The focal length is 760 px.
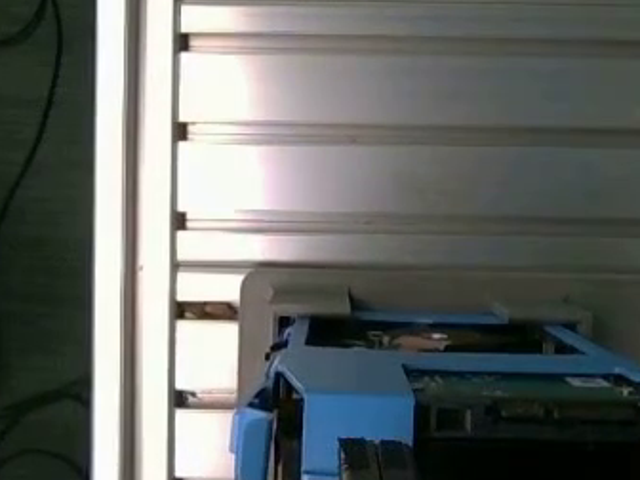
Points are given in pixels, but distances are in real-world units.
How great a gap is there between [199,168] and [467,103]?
12.3cm

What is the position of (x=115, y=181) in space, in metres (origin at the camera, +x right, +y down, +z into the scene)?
(-0.091, -0.026, 0.335)

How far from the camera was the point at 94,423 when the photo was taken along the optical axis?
1.131ft

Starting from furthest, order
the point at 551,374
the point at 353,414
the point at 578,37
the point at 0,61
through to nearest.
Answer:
the point at 0,61 > the point at 578,37 > the point at 551,374 > the point at 353,414

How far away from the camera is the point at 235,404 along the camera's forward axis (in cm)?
34.3

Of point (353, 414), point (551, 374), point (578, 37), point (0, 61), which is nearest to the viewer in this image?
point (353, 414)

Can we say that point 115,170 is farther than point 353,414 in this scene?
Yes

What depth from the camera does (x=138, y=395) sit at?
34.8 cm

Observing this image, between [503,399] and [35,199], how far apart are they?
3.611ft

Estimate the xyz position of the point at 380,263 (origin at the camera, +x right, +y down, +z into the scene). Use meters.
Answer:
(0.027, 0.010, 0.337)

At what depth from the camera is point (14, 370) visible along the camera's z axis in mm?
1193

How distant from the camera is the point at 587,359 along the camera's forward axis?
22.9cm

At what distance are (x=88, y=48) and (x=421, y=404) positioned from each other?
1.089 m

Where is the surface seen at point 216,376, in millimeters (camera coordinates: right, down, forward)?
(-46, 60, 342)

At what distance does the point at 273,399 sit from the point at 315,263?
0.149 meters

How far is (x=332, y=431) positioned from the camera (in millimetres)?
180

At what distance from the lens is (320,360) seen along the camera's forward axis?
0.215 meters

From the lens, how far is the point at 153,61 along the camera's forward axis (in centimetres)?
33.2

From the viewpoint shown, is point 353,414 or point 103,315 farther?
point 103,315

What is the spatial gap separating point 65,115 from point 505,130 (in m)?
0.964

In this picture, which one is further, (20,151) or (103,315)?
(20,151)

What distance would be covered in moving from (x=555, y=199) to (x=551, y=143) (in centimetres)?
2.5

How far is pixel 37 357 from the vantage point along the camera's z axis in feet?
3.904
